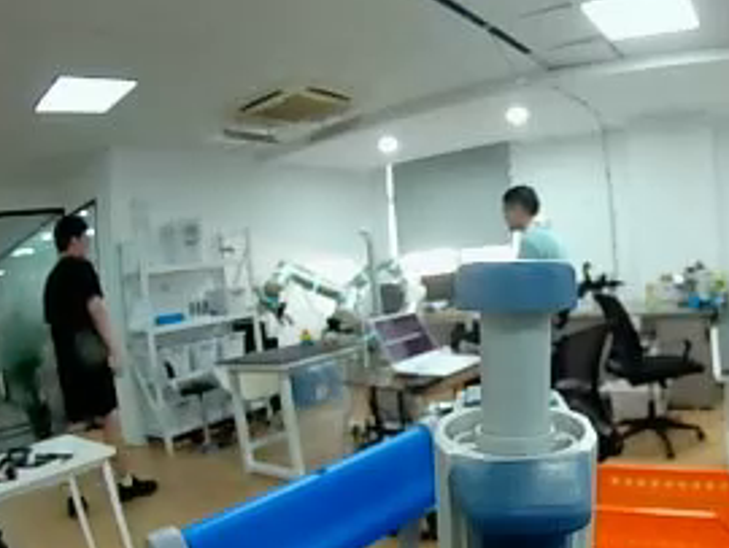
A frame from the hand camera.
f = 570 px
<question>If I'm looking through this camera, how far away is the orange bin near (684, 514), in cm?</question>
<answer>56.6</answer>
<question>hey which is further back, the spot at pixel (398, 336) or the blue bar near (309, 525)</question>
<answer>spot at pixel (398, 336)</answer>
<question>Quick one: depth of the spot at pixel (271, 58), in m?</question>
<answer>3.481</answer>
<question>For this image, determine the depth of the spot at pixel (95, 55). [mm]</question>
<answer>2954</answer>
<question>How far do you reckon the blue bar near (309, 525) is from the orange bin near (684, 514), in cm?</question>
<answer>47.5</answer>
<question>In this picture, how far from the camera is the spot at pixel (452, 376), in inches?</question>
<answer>89.0</answer>
